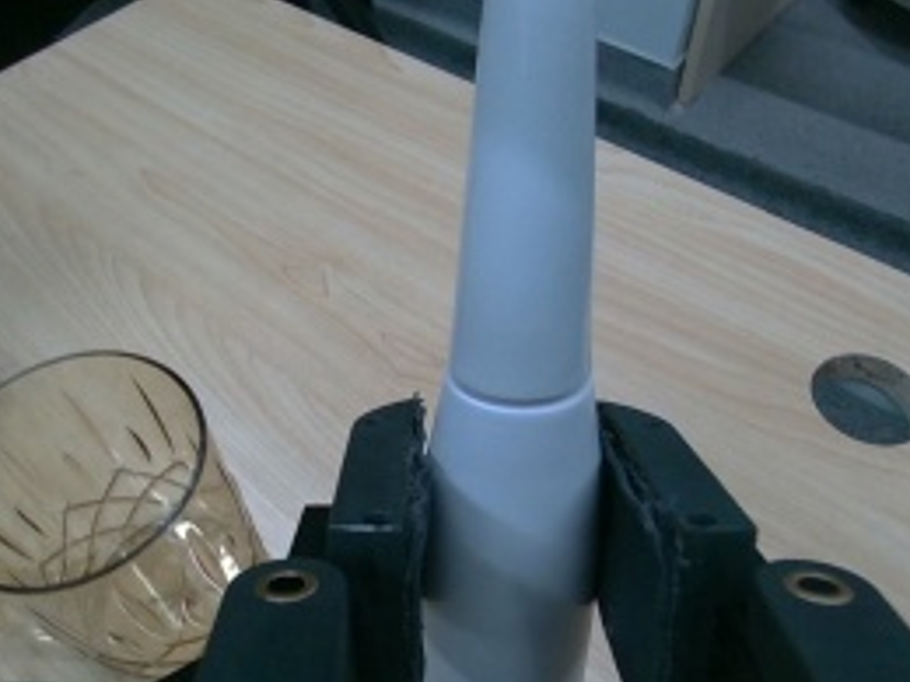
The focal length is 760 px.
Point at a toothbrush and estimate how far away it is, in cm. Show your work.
Position in the image: (523, 365)
Opposite edges: (434, 413), (595, 418)
Size in pixels = √((595 − 434)² + (418 − 413)²) = 161 px
Physical size ≈ 1.8 cm
Depth = focal length × physical size ÷ size in pixels = 760 × 1.8 ÷ 161 = 8.5 cm
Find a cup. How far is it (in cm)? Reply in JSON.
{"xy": [75, 505], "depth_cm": 26.8}
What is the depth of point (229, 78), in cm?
48.1
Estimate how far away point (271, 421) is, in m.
0.33
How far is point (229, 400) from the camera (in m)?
0.34
